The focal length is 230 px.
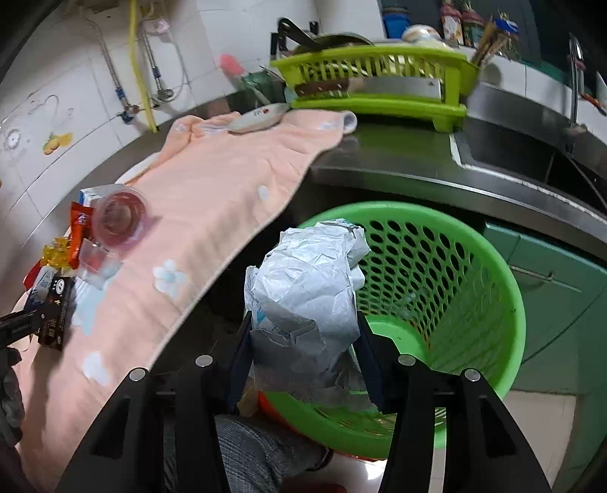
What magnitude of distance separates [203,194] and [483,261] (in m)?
0.375

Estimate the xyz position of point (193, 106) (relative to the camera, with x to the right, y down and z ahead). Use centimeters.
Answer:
(-39.7, -55.0, 64.8)

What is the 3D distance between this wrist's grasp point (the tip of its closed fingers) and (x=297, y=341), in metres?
0.038

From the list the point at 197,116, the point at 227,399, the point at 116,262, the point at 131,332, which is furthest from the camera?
the point at 197,116

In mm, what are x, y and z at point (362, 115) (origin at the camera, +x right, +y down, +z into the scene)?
(141, -337, 465)

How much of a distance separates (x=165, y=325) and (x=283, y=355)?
17.9 cm

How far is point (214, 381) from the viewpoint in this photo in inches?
2.68

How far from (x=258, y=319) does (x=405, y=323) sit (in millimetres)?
365

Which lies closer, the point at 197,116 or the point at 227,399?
the point at 227,399

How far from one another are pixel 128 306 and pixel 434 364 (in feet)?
1.416

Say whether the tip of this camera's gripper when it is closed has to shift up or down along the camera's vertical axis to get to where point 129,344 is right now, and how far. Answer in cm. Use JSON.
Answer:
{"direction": "down", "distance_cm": 5.2}

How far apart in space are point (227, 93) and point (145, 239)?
1.976 feet

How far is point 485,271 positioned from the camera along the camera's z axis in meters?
0.197

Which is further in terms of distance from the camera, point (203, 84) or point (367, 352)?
point (203, 84)

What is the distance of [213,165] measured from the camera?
39.7 centimetres

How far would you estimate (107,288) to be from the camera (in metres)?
0.219

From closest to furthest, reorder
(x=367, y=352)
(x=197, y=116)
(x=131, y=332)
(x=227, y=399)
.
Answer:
(x=227, y=399) < (x=367, y=352) < (x=131, y=332) < (x=197, y=116)

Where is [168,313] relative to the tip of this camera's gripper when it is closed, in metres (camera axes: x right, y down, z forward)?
(-0.143, 0.022, 0.083)

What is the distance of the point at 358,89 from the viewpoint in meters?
0.360

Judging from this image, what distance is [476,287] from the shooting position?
21.5 cm

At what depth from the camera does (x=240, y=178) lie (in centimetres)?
32.2

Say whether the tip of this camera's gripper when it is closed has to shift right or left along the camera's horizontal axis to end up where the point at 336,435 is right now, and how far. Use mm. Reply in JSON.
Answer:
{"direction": "right", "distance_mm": 21}

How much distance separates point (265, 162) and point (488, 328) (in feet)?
1.236

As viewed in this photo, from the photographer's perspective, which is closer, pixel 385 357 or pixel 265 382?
pixel 385 357

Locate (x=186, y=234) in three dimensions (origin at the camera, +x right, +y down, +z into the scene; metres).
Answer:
(-0.138, -0.028, 0.253)

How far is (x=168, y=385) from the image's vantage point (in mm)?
65

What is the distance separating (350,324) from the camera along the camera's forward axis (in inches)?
3.79
